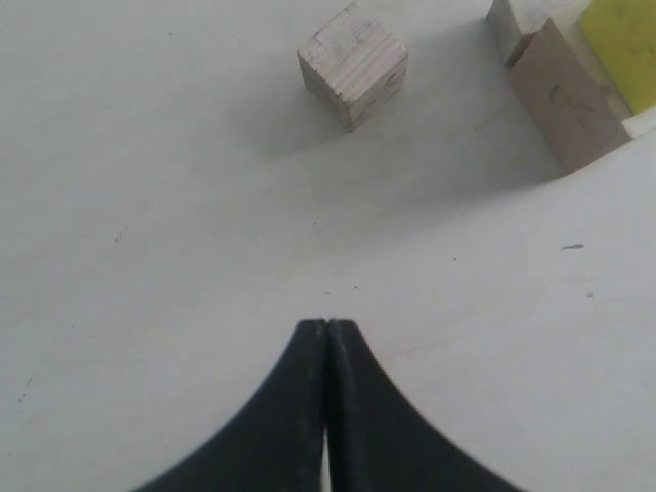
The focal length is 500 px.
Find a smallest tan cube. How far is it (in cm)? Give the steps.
Location: (354, 62)
Edges: (319, 29), (387, 99)
Span in the image = sqrt((387 - 319)^2 + (99 - 29)^2) = 98 px
True span: about 6.5 cm
Distance = focal length * true span / span in the image = 500 * 6.5 / 98 = 33.2 cm
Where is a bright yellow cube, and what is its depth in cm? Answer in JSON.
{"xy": [618, 28], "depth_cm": 24.7}
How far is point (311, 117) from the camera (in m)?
0.36
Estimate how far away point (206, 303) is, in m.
0.34
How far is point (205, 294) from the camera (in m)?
0.34
